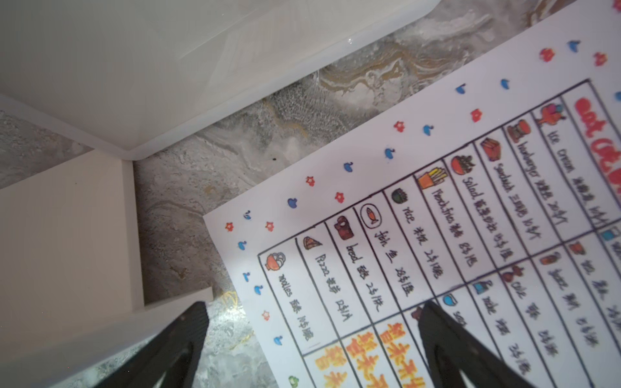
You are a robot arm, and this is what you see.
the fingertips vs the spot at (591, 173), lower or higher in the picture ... lower
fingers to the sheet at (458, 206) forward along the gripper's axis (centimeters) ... 5.3
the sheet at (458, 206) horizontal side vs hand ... right
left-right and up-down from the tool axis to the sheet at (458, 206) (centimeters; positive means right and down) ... (8.9, -2.0)
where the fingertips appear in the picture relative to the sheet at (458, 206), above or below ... below
